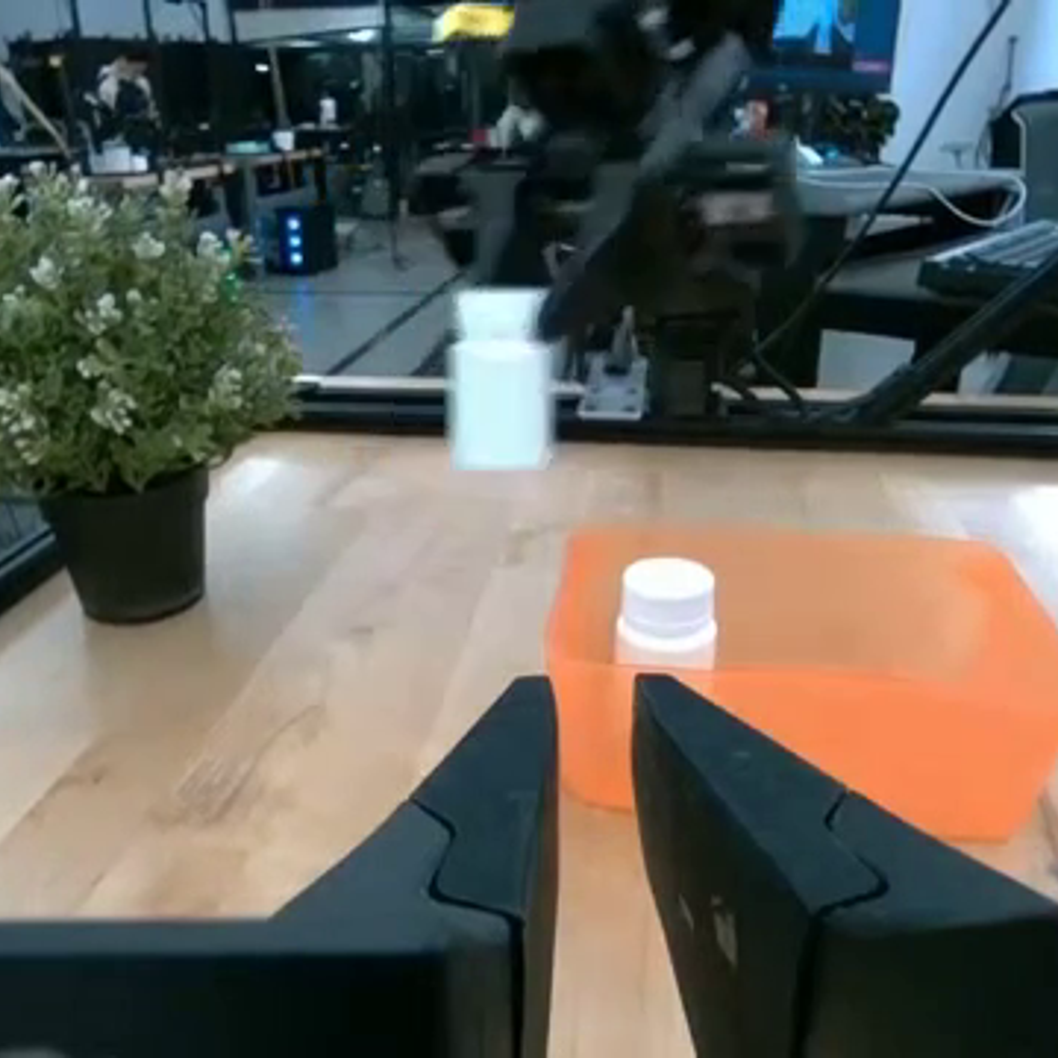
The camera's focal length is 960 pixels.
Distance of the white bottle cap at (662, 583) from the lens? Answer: 0.364 meters
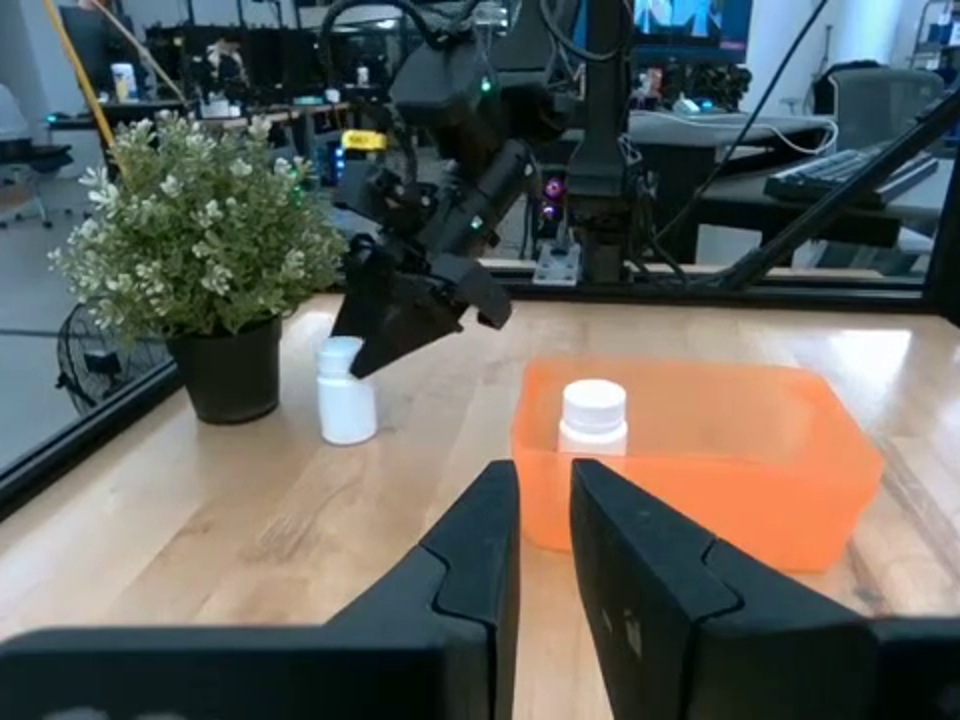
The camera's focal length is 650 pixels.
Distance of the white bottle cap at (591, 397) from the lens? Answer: 0.364 meters
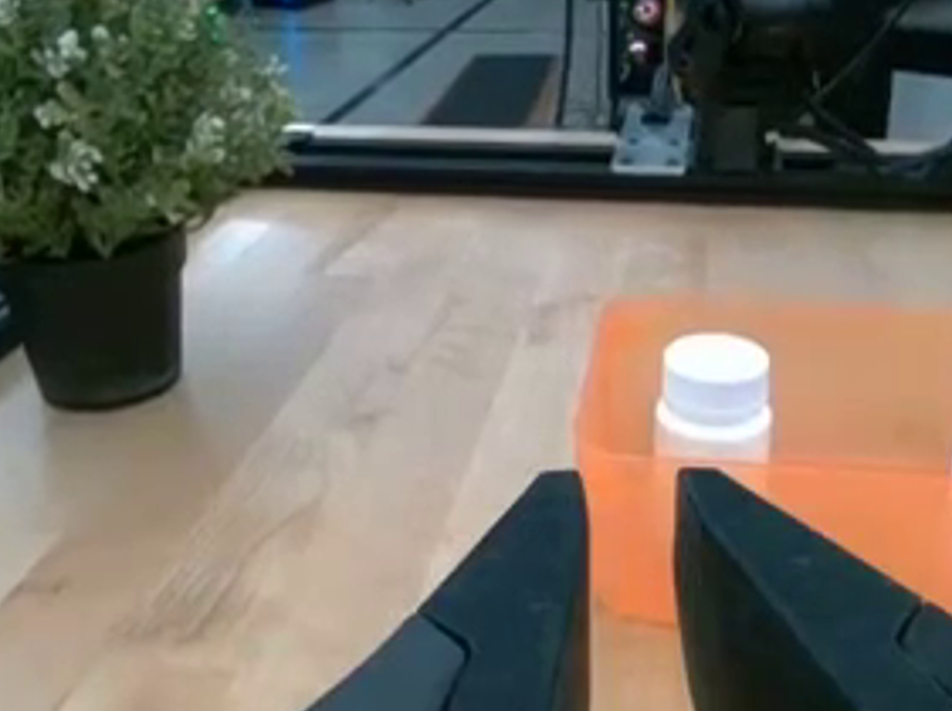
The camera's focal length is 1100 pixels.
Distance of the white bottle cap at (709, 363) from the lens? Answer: 0.364 meters
